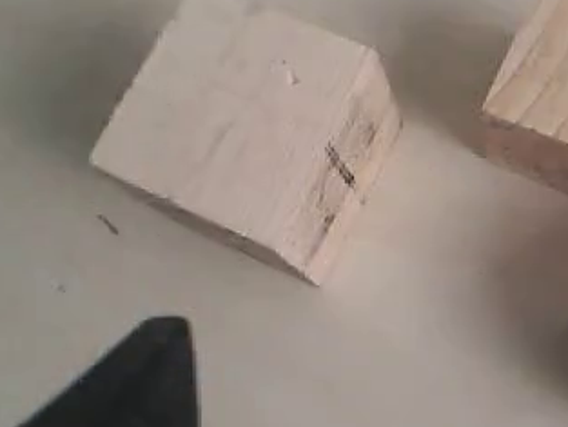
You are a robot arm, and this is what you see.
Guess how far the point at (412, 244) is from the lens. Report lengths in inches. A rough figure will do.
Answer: 15 inches
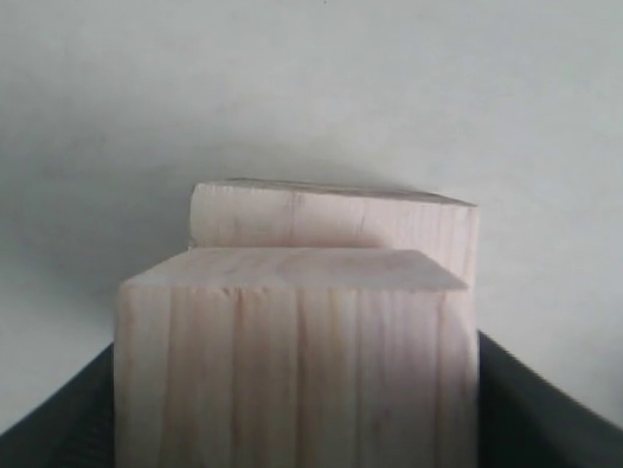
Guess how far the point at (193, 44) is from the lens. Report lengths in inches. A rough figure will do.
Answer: 9 inches
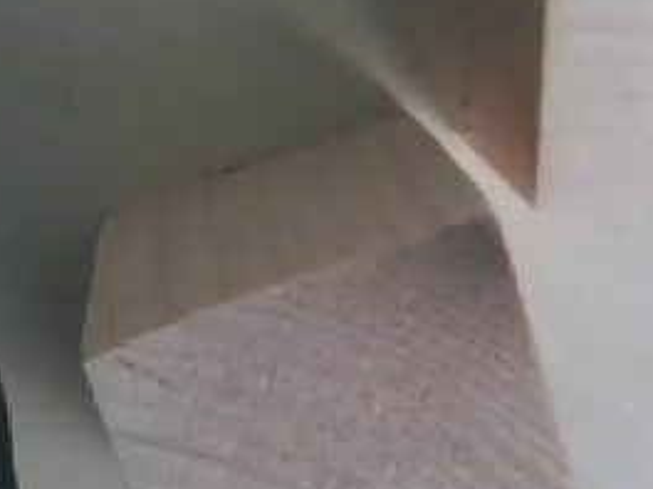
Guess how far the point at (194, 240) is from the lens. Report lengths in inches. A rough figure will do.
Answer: 6 inches
